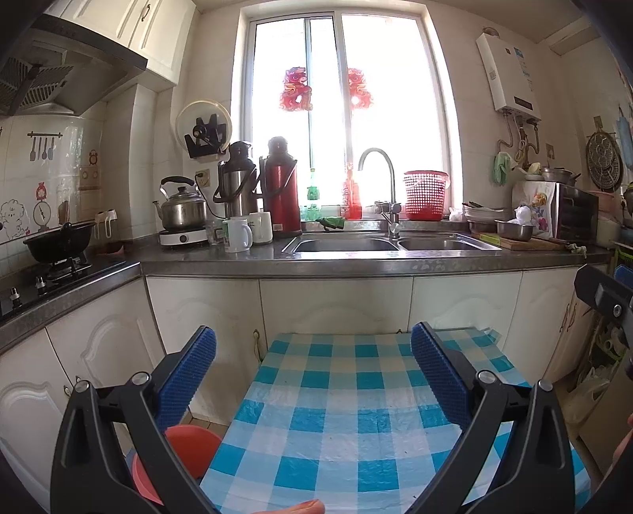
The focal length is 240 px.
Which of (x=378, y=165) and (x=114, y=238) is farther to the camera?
(x=378, y=165)

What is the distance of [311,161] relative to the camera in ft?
3.851

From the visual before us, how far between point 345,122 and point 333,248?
0.675 meters

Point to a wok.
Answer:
[59, 241]

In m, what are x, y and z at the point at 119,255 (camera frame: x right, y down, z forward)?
(-0.812, -0.014, 0.782)

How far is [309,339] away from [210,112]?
110.3cm

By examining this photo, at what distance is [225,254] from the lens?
679 millimetres

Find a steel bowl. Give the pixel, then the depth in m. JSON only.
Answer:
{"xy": [514, 231], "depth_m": 0.661}

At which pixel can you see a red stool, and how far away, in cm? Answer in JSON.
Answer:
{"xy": [189, 446], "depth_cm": 36.6}

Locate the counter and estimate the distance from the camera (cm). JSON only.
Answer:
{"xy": [356, 262], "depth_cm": 57.1}

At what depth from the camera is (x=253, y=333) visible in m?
0.668

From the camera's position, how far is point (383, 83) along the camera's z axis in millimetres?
1045

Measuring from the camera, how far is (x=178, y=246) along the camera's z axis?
833mm

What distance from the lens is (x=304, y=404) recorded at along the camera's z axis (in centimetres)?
38.6

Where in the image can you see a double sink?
(396,243)

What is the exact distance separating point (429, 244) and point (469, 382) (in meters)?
0.972

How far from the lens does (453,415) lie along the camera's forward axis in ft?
0.207

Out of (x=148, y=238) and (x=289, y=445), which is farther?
(x=148, y=238)

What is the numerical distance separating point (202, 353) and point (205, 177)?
1198mm

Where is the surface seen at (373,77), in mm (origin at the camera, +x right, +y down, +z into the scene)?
(336, -1010, 1043)

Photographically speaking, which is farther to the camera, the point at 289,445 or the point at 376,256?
the point at 376,256

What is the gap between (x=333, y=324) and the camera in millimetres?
638
